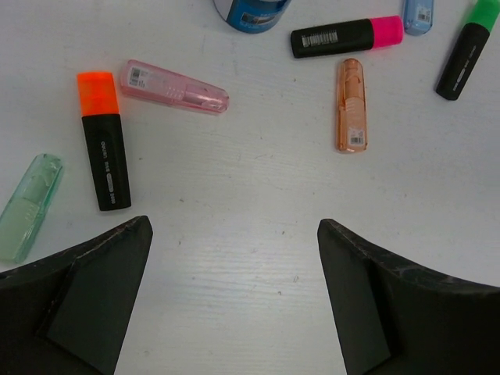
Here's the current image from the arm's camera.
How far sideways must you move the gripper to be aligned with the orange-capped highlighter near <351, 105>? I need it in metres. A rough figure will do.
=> 0.10 m to the right
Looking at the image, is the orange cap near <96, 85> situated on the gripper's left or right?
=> left
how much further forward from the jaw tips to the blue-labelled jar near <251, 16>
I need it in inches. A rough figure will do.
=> approx. 7 in
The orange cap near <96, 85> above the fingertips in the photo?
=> yes
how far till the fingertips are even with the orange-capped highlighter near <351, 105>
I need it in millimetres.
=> approx. 152 mm
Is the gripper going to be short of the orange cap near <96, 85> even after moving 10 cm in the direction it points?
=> yes
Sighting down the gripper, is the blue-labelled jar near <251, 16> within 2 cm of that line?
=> no
